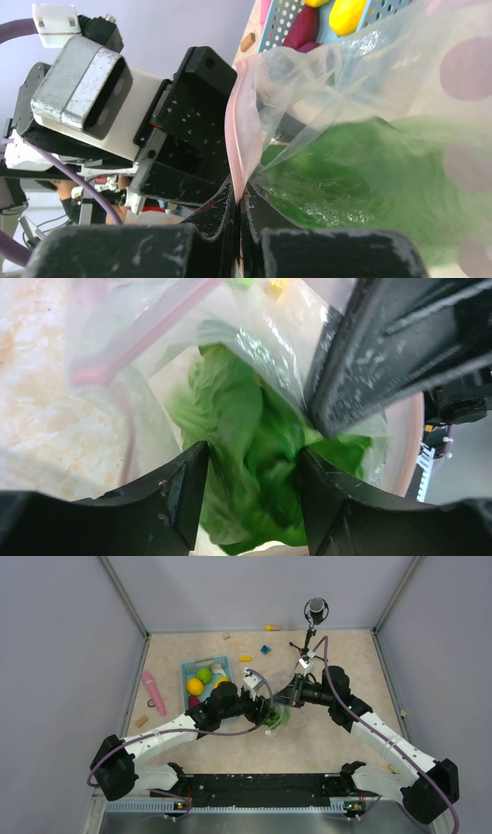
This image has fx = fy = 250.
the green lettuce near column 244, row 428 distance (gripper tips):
2.9 cm
